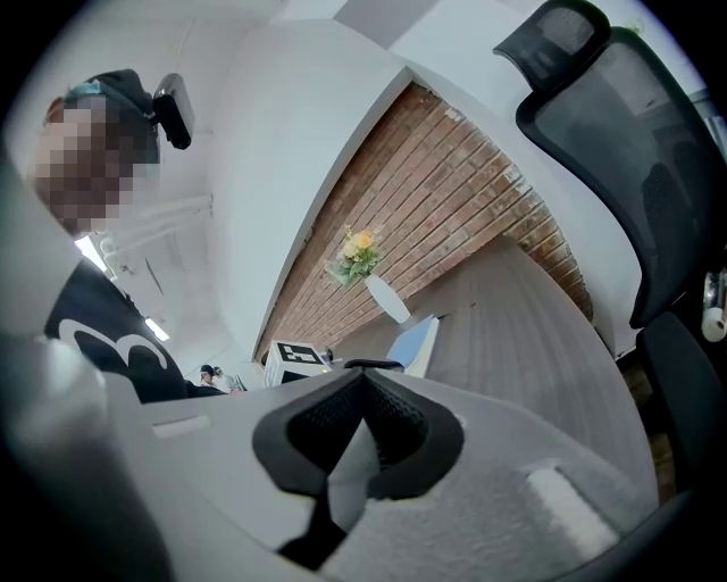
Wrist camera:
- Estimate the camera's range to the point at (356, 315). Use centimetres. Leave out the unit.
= 113.3
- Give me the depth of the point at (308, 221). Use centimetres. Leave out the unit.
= 88.1
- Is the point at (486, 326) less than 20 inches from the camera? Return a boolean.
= true
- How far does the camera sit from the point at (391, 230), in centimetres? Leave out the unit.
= 76.9
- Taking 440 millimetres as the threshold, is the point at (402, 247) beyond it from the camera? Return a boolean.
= true
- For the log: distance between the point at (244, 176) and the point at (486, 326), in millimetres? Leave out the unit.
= 1521
